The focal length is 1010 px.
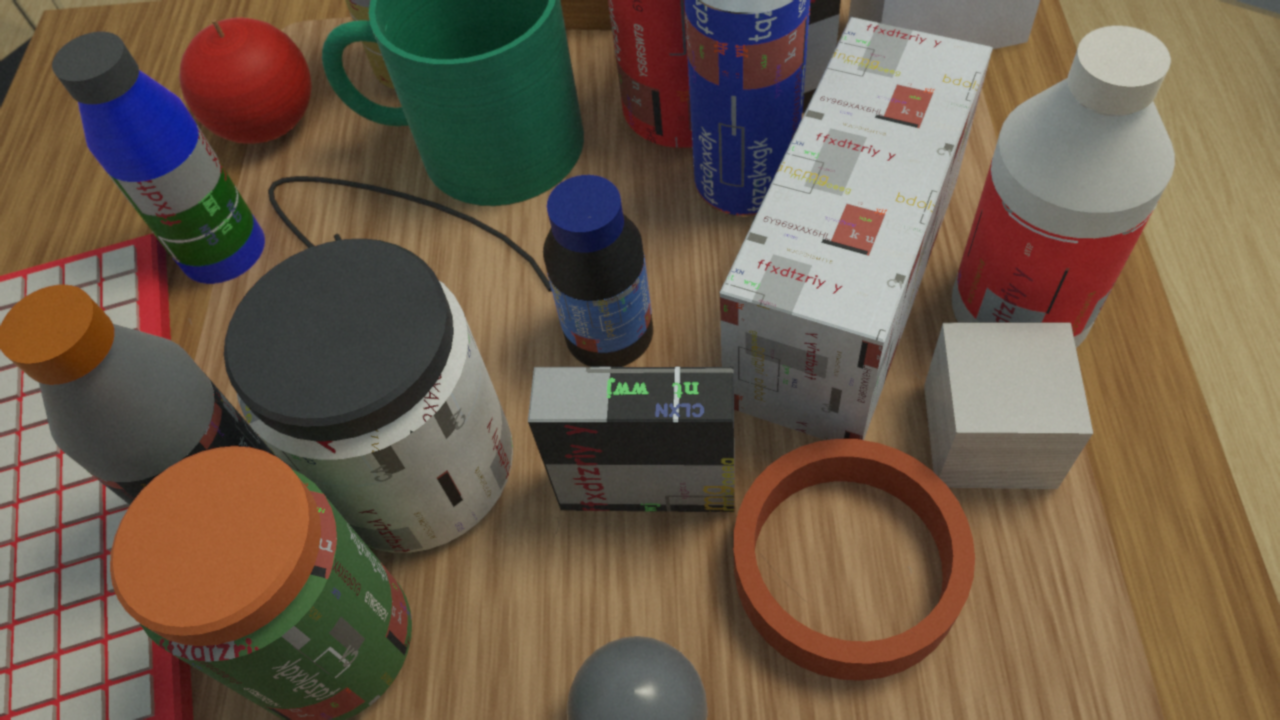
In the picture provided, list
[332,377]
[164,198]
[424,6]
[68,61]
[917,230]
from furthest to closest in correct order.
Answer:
1. [424,6]
2. [164,198]
3. [68,61]
4. [917,230]
5. [332,377]

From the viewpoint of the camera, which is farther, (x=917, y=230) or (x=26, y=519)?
(x=26, y=519)

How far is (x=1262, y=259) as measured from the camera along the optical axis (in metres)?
1.305

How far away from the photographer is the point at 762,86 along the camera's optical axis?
437mm

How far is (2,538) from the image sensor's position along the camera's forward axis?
1.426 ft

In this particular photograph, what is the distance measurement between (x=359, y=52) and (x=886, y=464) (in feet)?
1.318

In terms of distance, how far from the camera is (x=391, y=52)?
0.460 m

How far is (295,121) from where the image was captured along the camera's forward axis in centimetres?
55.7

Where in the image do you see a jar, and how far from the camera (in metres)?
[372, 391], 0.342 metres

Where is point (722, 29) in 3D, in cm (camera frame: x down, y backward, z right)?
(-13.5, -41.4, 3.4)

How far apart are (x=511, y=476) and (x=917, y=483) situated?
173mm

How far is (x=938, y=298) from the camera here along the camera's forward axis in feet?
1.572

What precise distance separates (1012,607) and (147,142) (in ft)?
1.354

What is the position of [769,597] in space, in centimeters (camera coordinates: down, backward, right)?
(9.0, -38.5, 4.9)

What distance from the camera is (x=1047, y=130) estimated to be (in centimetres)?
37.0

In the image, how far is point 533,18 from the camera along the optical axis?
20.71 inches

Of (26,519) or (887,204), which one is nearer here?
(887,204)

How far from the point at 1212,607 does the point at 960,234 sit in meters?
0.200
